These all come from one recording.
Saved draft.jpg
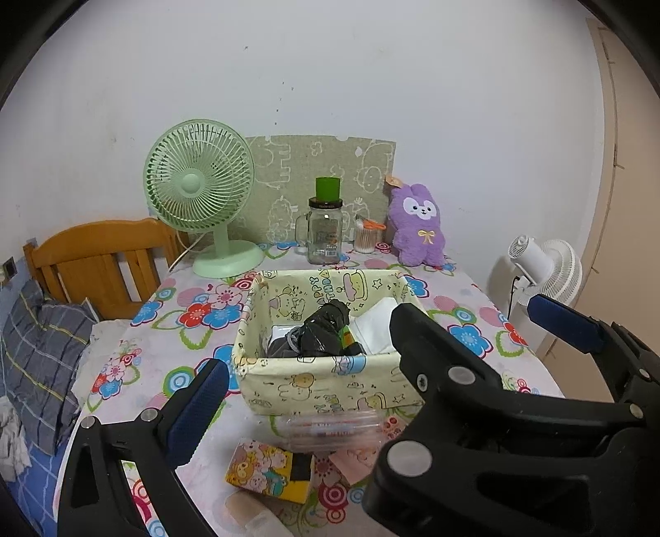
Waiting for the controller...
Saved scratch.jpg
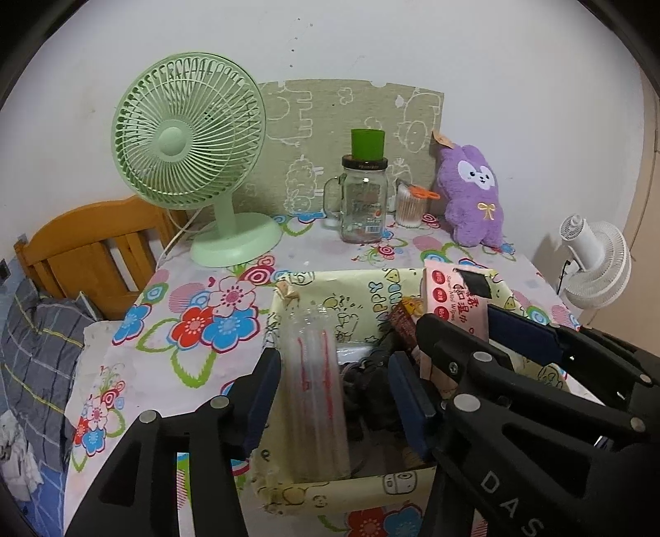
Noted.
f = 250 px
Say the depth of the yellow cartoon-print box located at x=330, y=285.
19.4 cm

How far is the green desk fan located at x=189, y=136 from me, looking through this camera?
21.2 cm

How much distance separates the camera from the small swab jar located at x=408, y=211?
45.4 cm

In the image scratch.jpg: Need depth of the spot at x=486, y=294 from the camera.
12.8 cm

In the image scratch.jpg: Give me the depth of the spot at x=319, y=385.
13.7 cm

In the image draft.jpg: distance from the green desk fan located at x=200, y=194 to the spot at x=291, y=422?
37.0 cm

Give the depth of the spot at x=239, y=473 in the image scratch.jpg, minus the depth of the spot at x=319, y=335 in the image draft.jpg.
-10.6 cm

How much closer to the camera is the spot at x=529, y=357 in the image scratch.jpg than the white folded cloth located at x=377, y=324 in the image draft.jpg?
20.3 cm

